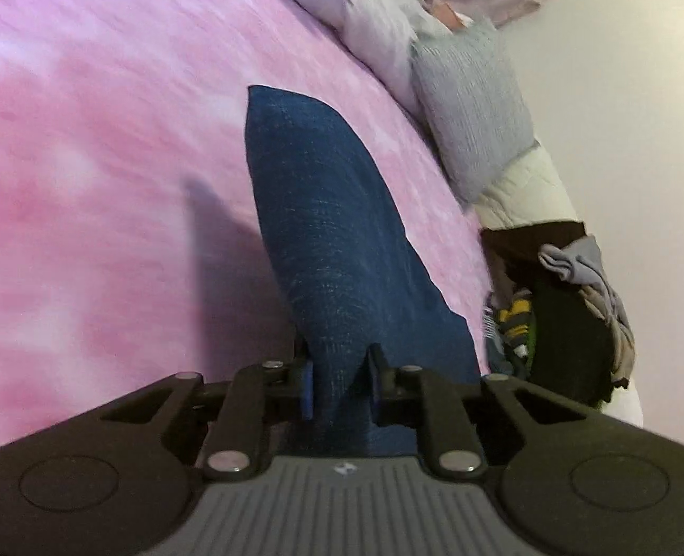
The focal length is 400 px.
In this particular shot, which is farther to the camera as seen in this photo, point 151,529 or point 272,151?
point 272,151

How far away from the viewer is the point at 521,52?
4.156ft

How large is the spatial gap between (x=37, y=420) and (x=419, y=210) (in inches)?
23.48

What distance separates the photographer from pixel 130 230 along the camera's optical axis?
0.179m

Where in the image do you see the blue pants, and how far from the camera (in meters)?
[324, 212], 0.150 meters

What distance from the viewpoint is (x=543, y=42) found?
1.224 metres

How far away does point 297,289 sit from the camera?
141 mm

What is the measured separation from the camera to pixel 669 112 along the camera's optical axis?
921mm

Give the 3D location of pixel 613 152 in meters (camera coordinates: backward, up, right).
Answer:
(-1.030, 0.398, 0.886)

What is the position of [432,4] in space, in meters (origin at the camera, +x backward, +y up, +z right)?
(-1.401, 1.182, 0.393)

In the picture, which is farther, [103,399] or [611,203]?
[611,203]

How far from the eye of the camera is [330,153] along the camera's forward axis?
161 millimetres

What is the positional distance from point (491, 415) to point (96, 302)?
157mm

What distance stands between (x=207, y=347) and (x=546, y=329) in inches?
26.31

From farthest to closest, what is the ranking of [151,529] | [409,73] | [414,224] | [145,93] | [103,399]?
[409,73]
[414,224]
[145,93]
[103,399]
[151,529]

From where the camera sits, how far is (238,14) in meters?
0.372

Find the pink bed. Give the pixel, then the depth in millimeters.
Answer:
(64, 155), 154 millimeters

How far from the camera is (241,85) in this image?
32.5 cm

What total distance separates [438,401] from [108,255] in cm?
15.7
